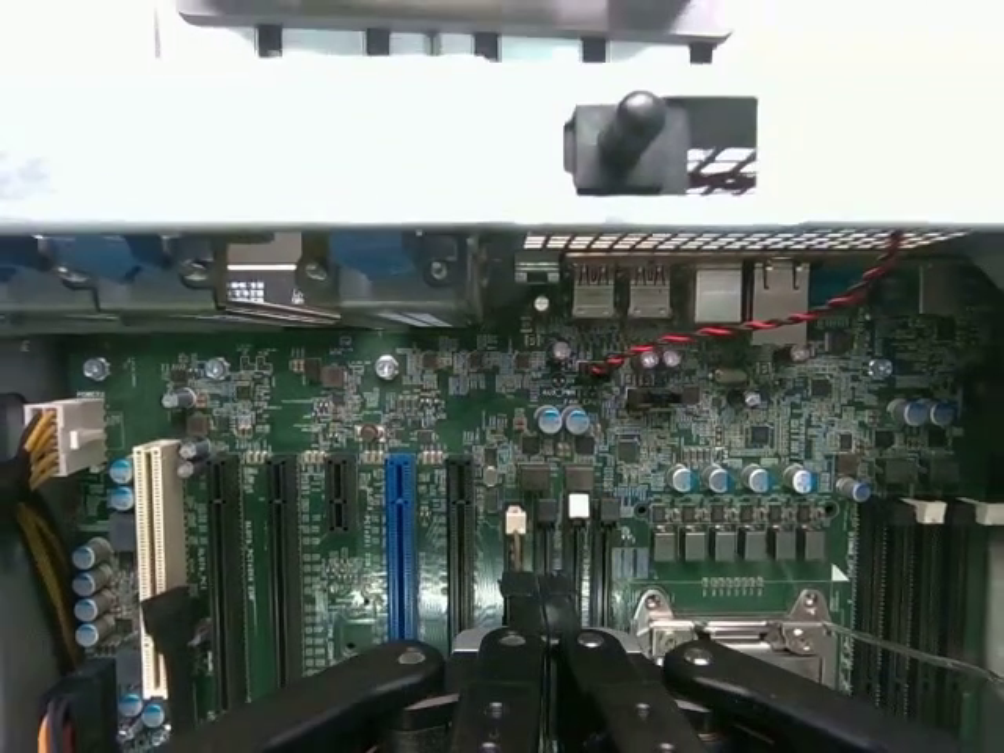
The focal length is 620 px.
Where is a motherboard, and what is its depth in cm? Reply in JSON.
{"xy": [356, 479], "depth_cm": 21.6}
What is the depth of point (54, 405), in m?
0.192
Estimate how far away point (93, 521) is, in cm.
21.7
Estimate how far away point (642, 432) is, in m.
0.216
